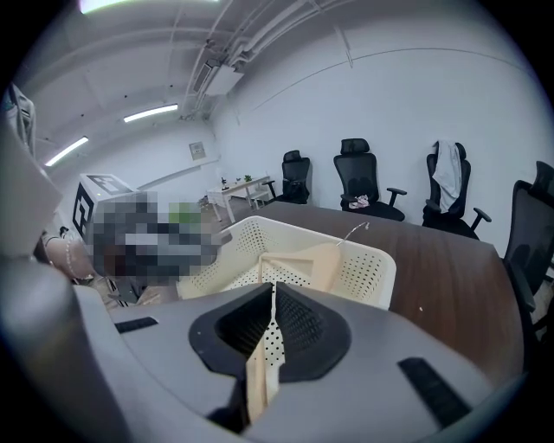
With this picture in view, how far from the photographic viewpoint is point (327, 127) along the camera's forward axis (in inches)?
58.01

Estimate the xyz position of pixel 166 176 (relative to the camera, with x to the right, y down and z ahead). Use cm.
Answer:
(-338.8, -132.3, 322.6)

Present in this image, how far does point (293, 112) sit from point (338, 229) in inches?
82.43

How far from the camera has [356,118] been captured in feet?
3.85

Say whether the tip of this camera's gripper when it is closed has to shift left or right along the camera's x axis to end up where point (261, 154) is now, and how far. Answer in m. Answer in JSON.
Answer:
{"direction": "left", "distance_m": 0.309}

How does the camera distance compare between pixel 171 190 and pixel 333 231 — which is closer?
pixel 333 231

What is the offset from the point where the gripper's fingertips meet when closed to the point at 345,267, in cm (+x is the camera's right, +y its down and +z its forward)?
(13.9, 3.9, 11.8)

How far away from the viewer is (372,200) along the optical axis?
4.399 feet

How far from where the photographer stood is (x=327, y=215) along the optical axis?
0.60 metres

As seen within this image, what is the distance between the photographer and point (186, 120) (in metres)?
3.08

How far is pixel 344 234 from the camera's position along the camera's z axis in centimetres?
44.5

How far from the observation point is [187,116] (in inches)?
114.54

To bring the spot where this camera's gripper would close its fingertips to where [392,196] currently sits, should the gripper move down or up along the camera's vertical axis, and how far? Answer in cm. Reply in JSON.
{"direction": "up", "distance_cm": 29.3}

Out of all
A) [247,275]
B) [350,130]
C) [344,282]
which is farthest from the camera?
[350,130]

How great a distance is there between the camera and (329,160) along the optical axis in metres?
1.69

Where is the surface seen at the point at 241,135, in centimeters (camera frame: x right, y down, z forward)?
(-87.0, -206.5, 281.9)

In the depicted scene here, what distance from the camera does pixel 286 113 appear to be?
1774 mm

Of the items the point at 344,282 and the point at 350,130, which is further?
the point at 350,130

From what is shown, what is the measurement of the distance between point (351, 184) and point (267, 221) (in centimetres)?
136.4

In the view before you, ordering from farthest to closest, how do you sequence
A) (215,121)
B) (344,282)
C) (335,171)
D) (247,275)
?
(215,121) > (335,171) > (247,275) > (344,282)

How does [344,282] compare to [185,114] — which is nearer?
[344,282]

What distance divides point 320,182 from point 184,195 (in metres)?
4.15

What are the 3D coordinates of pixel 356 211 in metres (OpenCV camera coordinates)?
(0.817, -0.085, 1.226)

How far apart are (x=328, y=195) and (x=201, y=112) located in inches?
175.58

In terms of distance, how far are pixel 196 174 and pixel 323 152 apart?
4050mm

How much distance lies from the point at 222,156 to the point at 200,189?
138.7 cm

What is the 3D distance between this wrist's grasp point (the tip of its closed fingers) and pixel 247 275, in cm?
29.1
